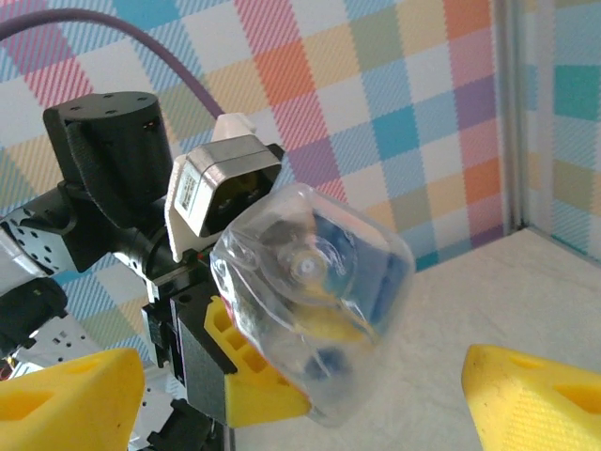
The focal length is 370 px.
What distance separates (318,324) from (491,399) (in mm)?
49

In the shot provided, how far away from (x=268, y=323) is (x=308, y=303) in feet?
0.045

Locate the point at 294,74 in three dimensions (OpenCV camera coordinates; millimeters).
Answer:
(-3, -266, 643)

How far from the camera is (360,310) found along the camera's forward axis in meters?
0.112

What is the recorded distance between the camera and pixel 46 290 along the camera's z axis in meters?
0.441

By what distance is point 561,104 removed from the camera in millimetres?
646

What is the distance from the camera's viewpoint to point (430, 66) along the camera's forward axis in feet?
2.240

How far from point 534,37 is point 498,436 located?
0.779 m

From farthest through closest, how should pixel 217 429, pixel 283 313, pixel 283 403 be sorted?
pixel 217 429 > pixel 283 403 > pixel 283 313

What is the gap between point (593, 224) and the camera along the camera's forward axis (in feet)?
2.211

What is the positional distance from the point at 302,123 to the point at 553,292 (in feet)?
1.767

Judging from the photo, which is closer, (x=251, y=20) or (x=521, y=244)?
(x=251, y=20)

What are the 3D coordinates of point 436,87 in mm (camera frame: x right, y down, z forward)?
(268, -266, 702)

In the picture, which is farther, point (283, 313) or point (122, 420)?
point (283, 313)

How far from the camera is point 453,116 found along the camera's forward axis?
0.734m

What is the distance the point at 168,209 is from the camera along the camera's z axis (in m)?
0.185

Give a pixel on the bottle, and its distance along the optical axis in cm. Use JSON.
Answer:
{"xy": [310, 311], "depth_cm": 11.3}

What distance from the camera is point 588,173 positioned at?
0.645 metres
